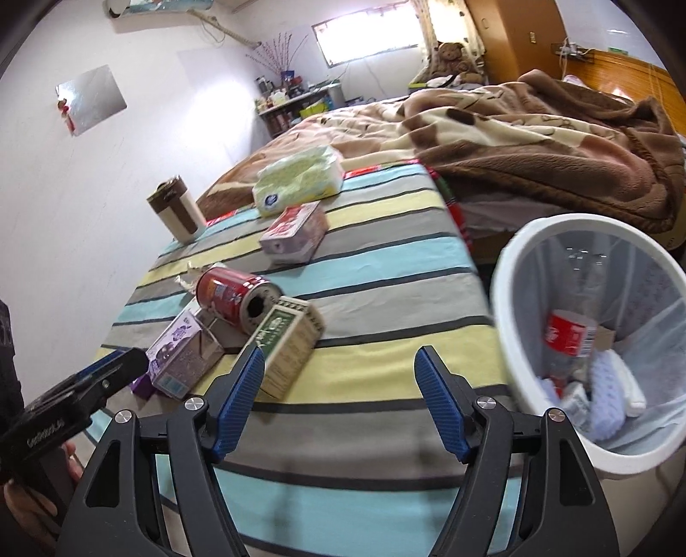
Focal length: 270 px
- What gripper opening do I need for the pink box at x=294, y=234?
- 8.6cm
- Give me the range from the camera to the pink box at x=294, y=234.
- 25.8cm
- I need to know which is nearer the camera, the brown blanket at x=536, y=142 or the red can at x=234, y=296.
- the red can
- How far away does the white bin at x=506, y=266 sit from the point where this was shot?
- 17.4cm
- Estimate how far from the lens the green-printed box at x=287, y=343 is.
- 17.3cm
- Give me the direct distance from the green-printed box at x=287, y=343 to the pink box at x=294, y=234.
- 12.4cm
